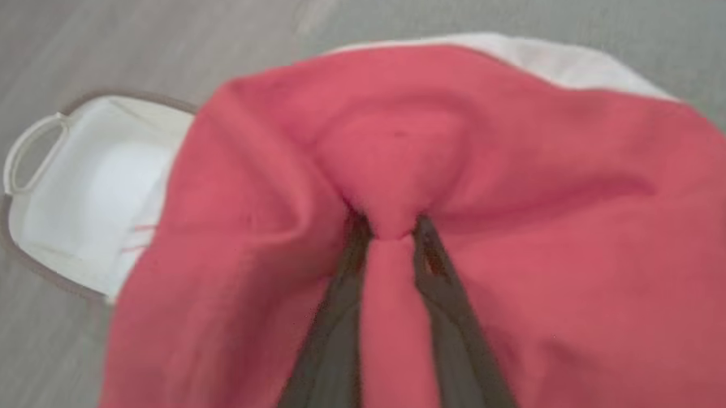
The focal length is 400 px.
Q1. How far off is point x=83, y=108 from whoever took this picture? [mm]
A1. 513 mm

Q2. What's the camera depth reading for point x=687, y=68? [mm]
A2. 181 mm

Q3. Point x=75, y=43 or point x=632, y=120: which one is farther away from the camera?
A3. Point x=75, y=43

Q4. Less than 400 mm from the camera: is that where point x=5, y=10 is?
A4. No

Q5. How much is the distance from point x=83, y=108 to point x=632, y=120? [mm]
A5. 594 mm

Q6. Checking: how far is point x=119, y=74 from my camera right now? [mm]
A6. 744 mm

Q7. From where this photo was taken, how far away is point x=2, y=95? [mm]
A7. 772 mm

